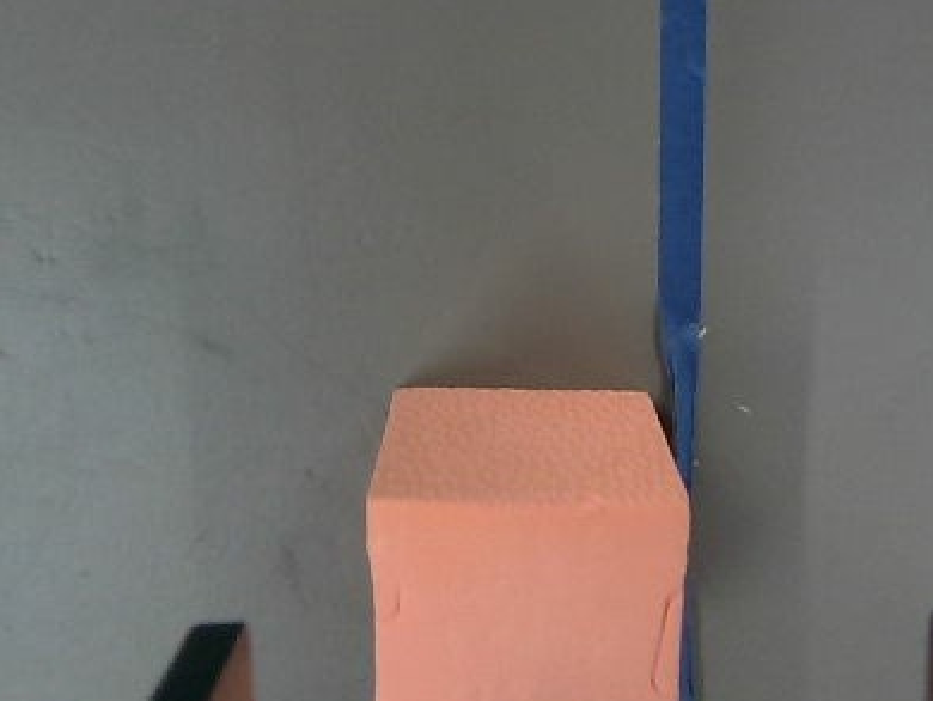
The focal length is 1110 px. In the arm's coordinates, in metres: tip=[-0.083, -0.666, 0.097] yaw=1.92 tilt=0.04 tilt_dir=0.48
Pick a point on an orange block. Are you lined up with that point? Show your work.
Orange block: pixel (525, 508)
Where the gripper would land: (567, 531)
Gap right in the picture ≈ -0.007 m
Gap up in the picture ≈ 0.005 m
Picture right, in the arm's axes = (cos(yaw), sin(yaw)) = (cos(1.92), sin(1.92)) = (-0.342, 0.940)
Picture up, in the arm's axes = (-sin(yaw), cos(yaw)) = (-0.940, -0.342)
Move = gap right × picture right + gap up × picture up = -0.007 × (-0.342, 0.940) + 0.005 × (-0.940, -0.342) = (-0.002, -0.008) m
Target = tip + move = (-0.083, -0.666) + (-0.002, -0.008) = (-0.085, -0.674) m
Length of the move = √((-0.002)² + (-0.008)²) = 0.008 m
Lined up (within 0.02 m)? 0.008 < 0.02, so yes
